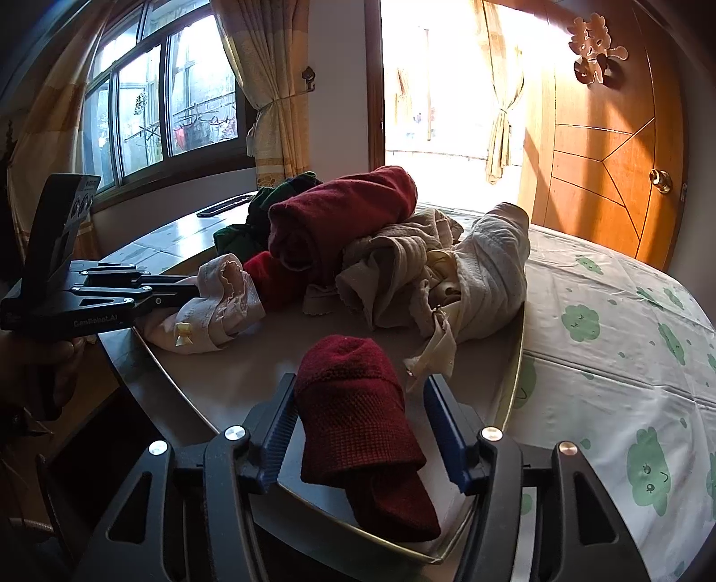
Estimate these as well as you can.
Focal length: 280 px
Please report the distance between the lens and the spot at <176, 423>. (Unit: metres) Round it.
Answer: Roughly 0.12 m
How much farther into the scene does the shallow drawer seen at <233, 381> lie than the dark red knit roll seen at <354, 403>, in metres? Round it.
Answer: Roughly 0.05 m
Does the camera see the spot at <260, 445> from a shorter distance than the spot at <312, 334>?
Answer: Yep
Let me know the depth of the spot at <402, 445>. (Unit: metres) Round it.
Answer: Roughly 0.09 m
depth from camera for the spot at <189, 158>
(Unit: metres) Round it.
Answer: Roughly 1.05 m
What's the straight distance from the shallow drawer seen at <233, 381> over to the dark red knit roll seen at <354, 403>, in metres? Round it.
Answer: Roughly 0.09 m
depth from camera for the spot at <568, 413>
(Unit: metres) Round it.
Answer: Roughly 0.12 m
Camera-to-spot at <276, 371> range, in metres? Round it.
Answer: Roughly 0.16 m
